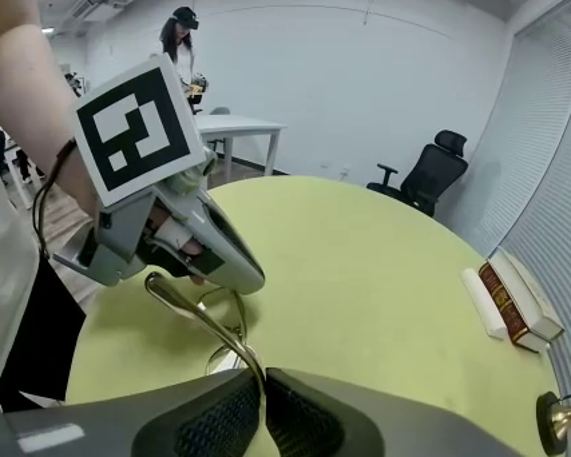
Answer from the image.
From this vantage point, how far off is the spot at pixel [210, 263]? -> 13.8 centimeters
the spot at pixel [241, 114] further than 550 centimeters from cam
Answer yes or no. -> no
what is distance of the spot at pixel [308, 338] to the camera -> 19.5 centimeters
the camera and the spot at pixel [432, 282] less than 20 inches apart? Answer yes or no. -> yes
